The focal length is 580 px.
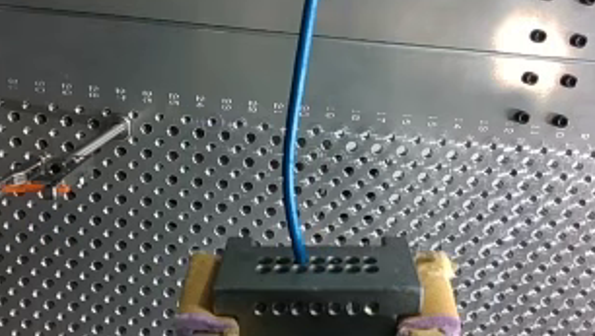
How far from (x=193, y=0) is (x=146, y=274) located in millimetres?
224

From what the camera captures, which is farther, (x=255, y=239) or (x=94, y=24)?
(x=255, y=239)

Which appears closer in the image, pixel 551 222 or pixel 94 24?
pixel 94 24

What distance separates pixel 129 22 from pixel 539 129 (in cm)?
32.0

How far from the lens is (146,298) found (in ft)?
1.63

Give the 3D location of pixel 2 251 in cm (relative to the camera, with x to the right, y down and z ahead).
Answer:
(-24.1, 6.9, 48.5)

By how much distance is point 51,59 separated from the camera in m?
0.44

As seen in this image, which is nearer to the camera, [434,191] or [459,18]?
[459,18]

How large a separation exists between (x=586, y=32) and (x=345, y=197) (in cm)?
21.8

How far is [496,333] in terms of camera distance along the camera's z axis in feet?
1.65

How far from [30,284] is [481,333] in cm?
38.6

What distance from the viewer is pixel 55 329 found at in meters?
0.51

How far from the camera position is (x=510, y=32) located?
1.422 ft

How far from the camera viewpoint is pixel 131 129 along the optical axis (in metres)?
0.46

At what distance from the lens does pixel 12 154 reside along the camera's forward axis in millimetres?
463

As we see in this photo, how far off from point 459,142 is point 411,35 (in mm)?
92

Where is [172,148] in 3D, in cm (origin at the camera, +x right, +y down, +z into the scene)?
(-9.8, -1.5, 46.1)

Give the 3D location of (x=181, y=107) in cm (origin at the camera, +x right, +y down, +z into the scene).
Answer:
(-8.8, -4.6, 45.2)

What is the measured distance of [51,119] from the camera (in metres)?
0.46

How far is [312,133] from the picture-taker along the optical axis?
0.46m

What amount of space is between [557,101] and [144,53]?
12.34 inches
